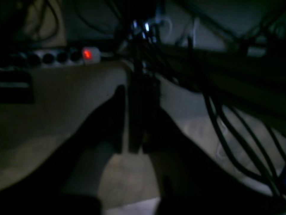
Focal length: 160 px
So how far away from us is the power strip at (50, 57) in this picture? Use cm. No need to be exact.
About 50 centimeters.
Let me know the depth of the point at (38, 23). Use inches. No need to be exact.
It's about 19 inches away.
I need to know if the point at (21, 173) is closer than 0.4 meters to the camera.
no
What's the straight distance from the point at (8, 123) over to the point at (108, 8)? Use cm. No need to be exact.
Looks like 56 centimeters.
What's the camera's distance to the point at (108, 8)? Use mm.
I'd estimate 533 millimeters.
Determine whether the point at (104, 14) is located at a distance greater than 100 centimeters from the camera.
no
